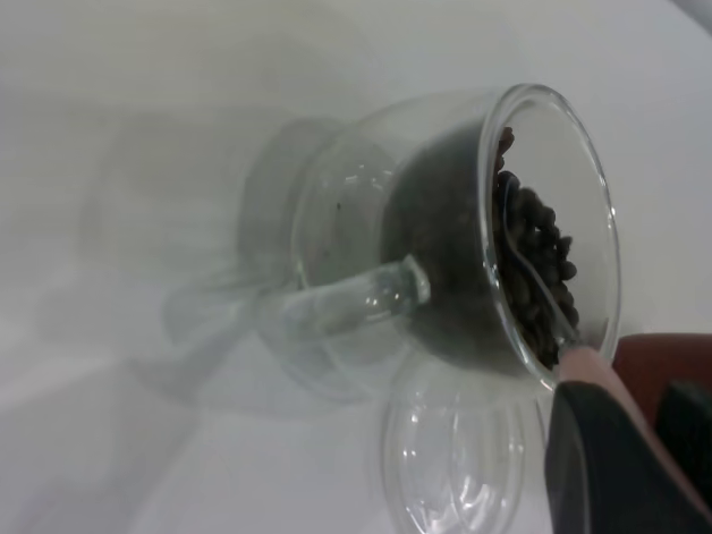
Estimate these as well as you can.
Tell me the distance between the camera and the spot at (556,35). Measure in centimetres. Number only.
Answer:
41
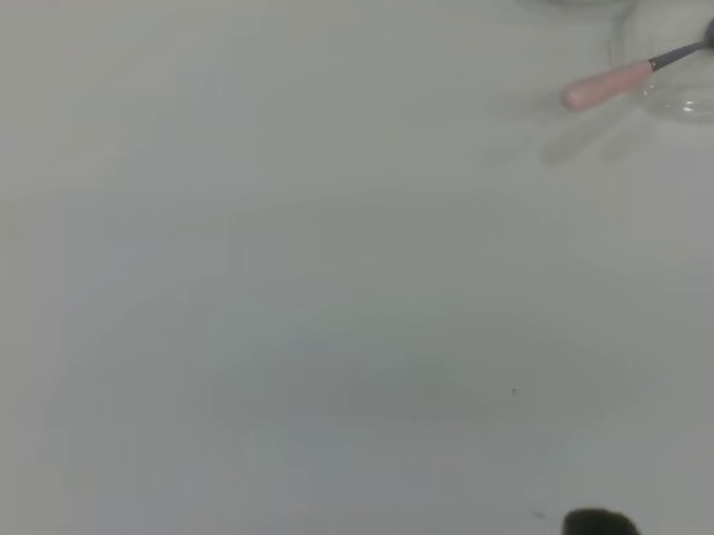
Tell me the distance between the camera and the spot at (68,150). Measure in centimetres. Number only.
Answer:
57
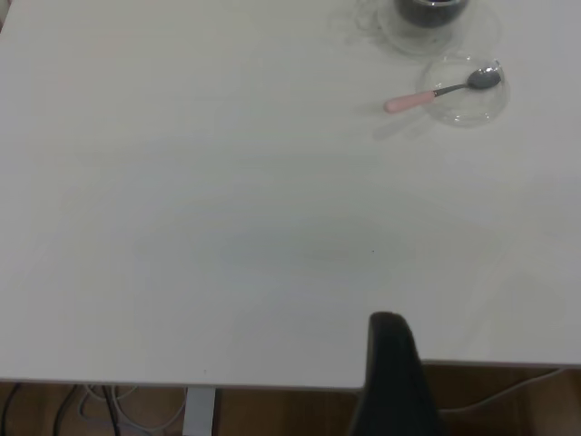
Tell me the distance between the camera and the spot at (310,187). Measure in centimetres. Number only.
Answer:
53
